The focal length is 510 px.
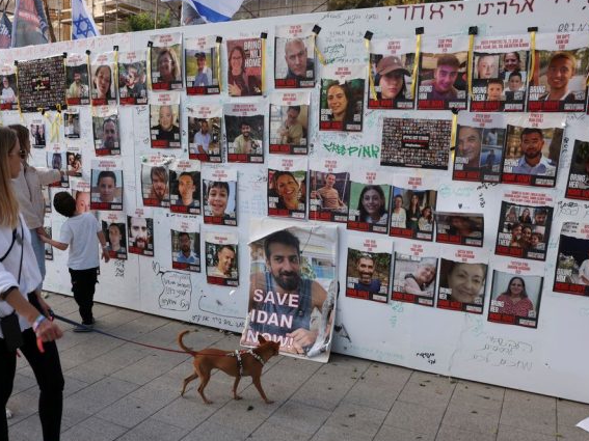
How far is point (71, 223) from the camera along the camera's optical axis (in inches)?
207

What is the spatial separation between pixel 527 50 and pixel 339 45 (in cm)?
145

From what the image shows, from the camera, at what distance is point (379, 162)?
4416 mm

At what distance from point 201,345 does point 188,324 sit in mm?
567

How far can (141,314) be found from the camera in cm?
578

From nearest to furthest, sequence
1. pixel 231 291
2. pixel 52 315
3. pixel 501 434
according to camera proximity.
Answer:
pixel 52 315
pixel 501 434
pixel 231 291

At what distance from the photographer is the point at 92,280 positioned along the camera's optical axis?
5331mm

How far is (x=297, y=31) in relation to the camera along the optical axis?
4536 millimetres

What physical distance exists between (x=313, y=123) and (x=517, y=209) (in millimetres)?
1815

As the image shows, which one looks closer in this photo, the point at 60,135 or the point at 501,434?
the point at 501,434

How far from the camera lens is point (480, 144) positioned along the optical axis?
407cm

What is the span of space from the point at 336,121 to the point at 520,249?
1808mm

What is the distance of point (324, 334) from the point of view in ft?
15.6

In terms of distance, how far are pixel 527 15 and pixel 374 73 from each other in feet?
3.80

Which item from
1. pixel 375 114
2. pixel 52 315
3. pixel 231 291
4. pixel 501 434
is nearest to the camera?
pixel 52 315

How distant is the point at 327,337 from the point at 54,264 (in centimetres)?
376

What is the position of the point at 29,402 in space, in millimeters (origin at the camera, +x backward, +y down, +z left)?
(-3828, 1402, 2042)

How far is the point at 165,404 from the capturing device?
390cm

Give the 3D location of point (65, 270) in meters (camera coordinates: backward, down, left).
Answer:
(-6.26, 0.63, 2.87)

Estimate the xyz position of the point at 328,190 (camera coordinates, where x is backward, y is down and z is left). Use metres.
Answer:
(-4.62, -0.27, -0.30)

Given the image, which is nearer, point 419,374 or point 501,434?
point 501,434

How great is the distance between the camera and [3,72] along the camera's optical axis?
20.5 feet

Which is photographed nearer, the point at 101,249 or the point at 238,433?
the point at 238,433
